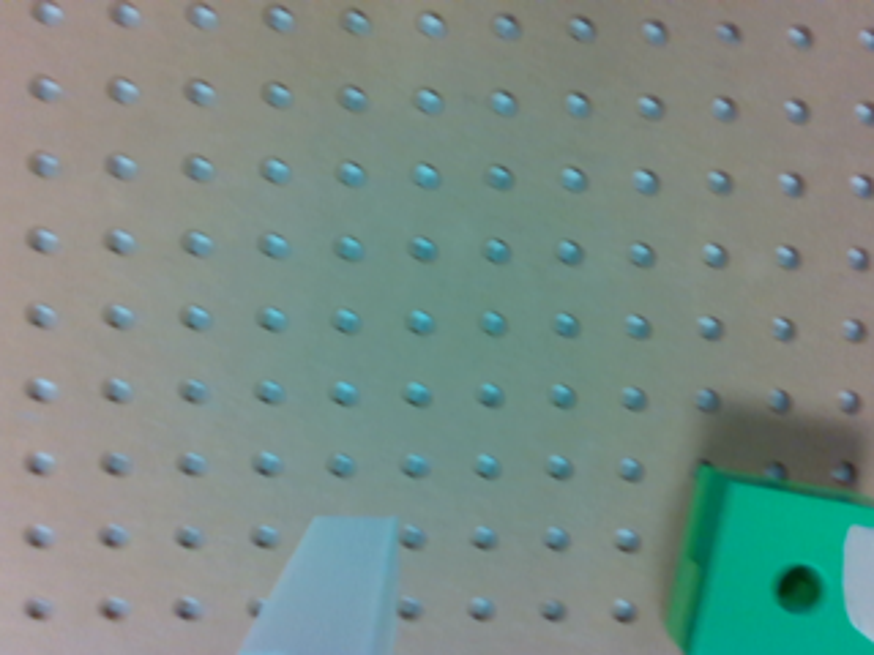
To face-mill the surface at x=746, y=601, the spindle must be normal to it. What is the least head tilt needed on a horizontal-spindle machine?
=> 90 degrees
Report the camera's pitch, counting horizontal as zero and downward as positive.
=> 86 degrees
